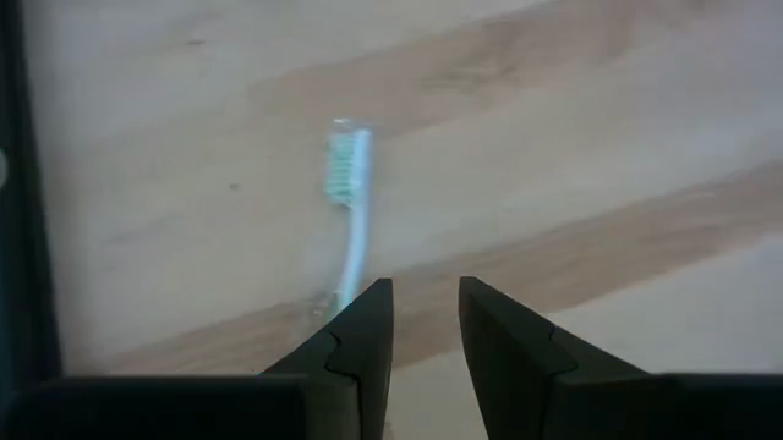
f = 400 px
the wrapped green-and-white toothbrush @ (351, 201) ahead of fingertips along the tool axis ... 56 millimeters
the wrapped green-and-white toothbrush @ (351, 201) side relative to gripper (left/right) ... left
